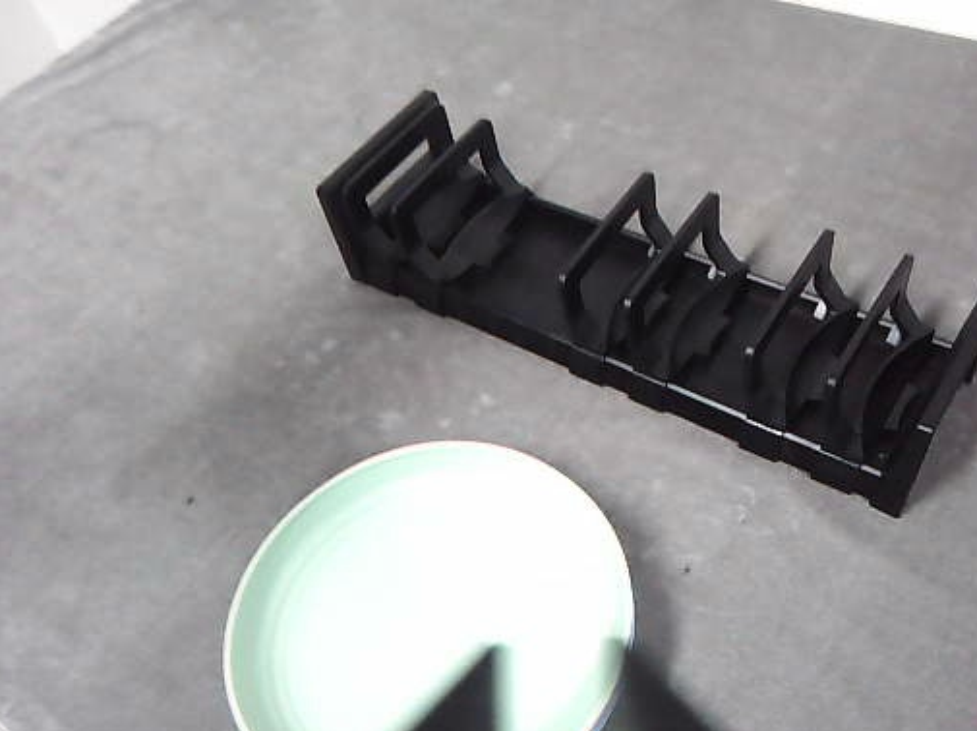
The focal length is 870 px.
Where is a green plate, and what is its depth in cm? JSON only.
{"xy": [436, 552], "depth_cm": 48.1}
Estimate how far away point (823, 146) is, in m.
0.644
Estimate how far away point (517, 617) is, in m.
0.454
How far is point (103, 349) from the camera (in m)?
0.610
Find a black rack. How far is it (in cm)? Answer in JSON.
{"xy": [832, 387], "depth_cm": 43.6}
